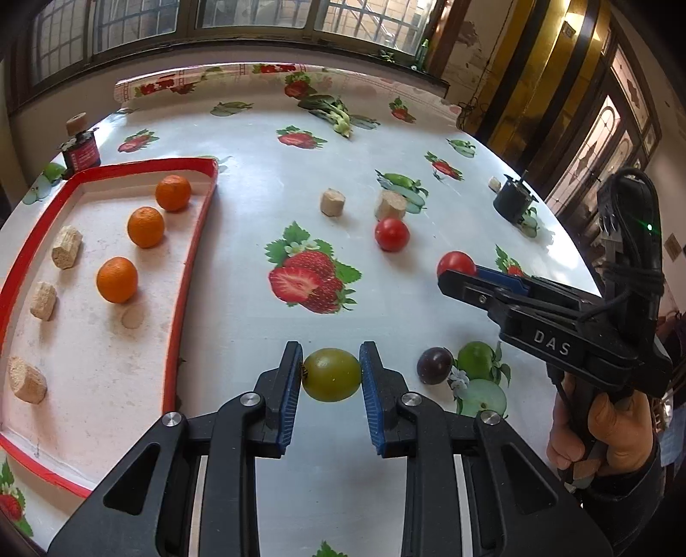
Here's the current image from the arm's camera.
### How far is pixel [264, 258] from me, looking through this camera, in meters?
About 0.211 meters from the camera.

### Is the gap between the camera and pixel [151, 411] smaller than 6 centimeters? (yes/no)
No.

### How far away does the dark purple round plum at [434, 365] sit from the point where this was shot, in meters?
0.163 meters from the camera.

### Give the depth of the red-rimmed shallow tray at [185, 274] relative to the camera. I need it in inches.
I'd say 6.0 inches.

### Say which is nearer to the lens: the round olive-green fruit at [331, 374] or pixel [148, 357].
It's the round olive-green fruit at [331, 374].

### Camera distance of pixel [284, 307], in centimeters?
Looks like 18.9 centimeters.

